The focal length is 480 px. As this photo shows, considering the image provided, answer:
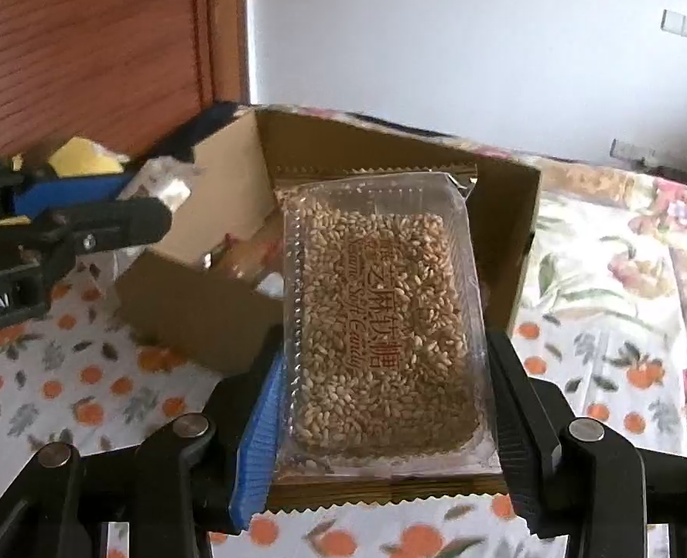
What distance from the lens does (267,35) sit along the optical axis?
2095 mm

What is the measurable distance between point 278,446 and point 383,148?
0.38 meters

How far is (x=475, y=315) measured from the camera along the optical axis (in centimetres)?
11.0

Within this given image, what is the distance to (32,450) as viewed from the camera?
11.82 inches

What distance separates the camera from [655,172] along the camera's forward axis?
1.67 m

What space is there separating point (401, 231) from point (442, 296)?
0.02m

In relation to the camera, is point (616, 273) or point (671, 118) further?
point (671, 118)

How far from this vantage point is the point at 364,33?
1900 millimetres

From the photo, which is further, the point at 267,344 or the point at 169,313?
the point at 169,313

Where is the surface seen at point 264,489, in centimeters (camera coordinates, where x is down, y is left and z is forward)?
(4.0, 1.5, 8.3)

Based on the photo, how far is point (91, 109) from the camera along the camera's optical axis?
88.0cm

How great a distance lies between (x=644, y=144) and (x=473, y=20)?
0.90m

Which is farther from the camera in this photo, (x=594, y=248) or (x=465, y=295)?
(x=594, y=248)

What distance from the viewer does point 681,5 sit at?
125.1cm

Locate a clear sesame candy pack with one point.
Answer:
[381,313]

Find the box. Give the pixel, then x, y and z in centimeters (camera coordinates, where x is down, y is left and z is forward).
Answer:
(500, 196), at (-7.3, -14.4, 41.6)

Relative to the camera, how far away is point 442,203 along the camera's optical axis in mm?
129

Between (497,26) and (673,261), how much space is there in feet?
4.13

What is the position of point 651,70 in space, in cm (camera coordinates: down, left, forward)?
(-79.5, -122.0, 146.7)
